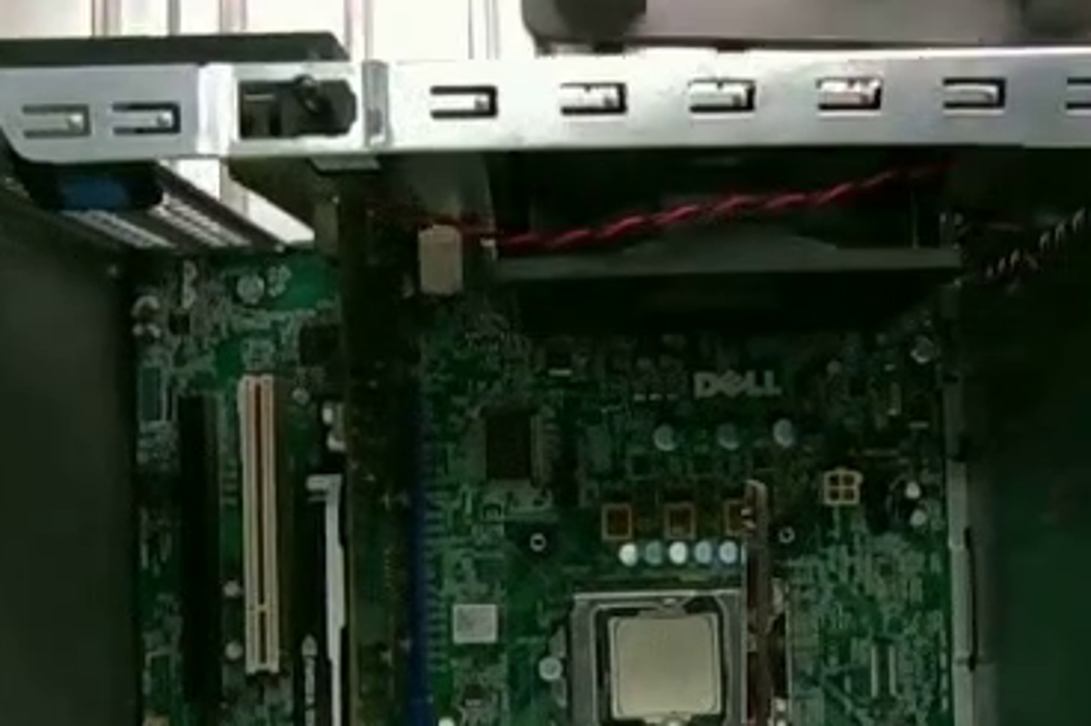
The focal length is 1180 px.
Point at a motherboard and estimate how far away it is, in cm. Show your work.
Position in the image: (446, 570)
Edge pixels: (144, 667), (951, 671)
Size in the image = sqrt((951 - 144)**2 + (671 - 667)**2) = 807 px
Physical size ~ 24.3 cm
Depth = focal length * physical size / size in the image = 1180 * 24.3 / 807 = 35.5 cm
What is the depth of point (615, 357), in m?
0.359
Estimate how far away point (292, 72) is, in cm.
20.0
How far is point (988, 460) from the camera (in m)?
0.348
